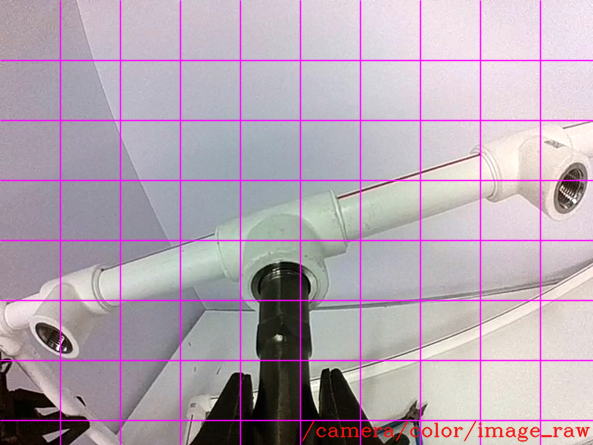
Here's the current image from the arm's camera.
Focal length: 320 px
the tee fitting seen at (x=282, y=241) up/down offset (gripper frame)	1.0 inches up
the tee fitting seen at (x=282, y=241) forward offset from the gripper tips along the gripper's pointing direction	2.0 inches
